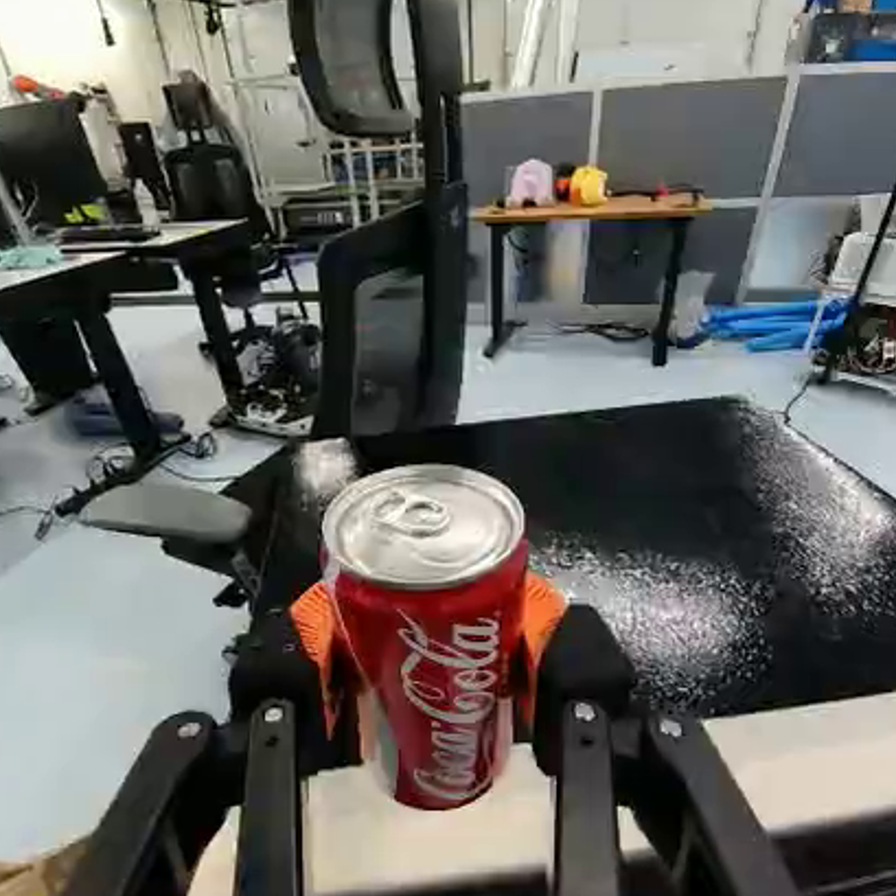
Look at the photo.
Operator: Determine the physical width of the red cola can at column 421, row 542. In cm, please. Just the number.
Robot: 5
